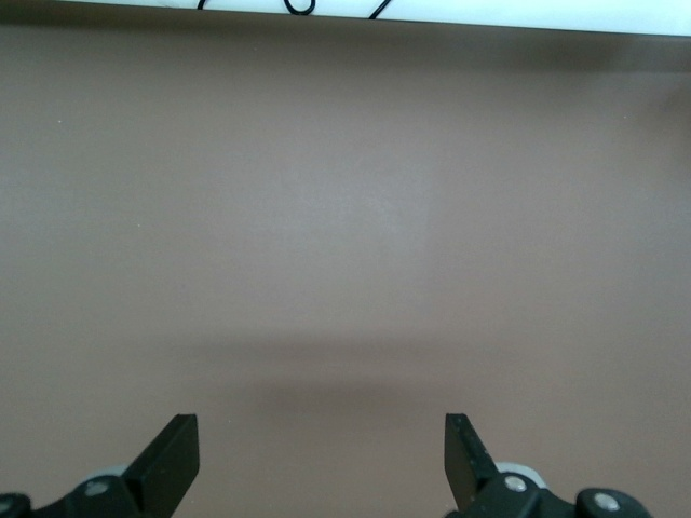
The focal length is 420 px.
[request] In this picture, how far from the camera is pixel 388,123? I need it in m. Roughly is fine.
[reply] 0.56 metres
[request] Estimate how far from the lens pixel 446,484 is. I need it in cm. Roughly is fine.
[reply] 56 centimetres
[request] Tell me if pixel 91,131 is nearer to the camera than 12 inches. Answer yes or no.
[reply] no
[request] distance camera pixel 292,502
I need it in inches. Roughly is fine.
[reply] 22 inches
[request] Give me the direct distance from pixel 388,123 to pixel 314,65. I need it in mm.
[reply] 125 millimetres
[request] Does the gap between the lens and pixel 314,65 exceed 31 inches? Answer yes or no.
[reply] no
